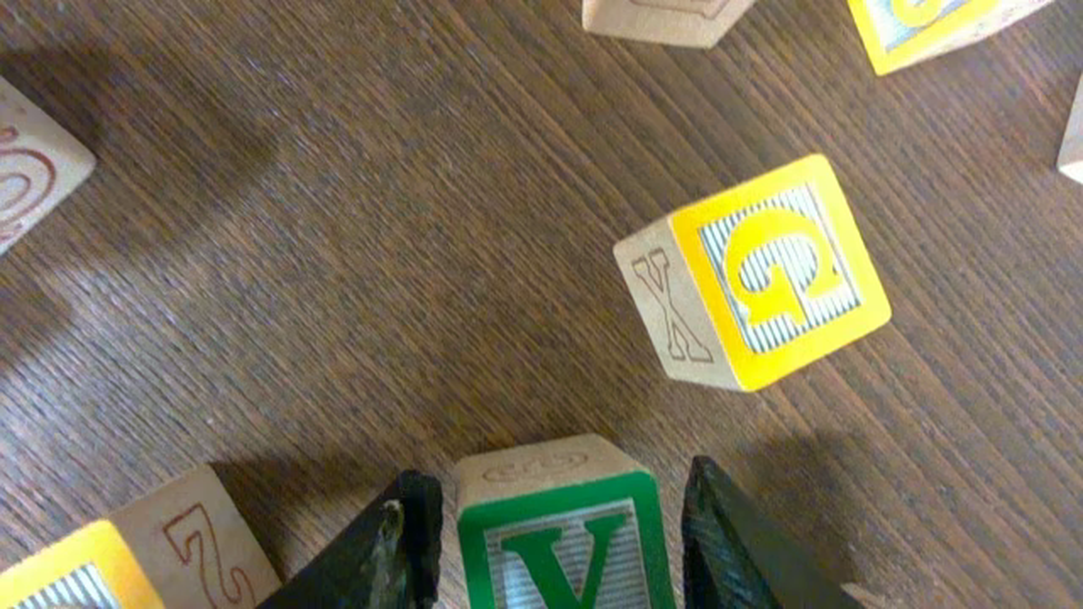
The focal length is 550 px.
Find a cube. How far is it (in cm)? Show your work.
Pixel: (750, 273)
Opposite edges: (716, 195), (792, 370)
Size in the image = √((792 − 716)² + (370 − 195)²) = 191 px
True size ≈ 3.0 cm
Distance = focal length × true size ÷ size in the image = 550 × 3.0 ÷ 191 = 8.6 cm
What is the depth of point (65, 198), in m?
0.100
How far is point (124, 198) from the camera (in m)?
0.102
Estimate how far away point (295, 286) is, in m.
0.106
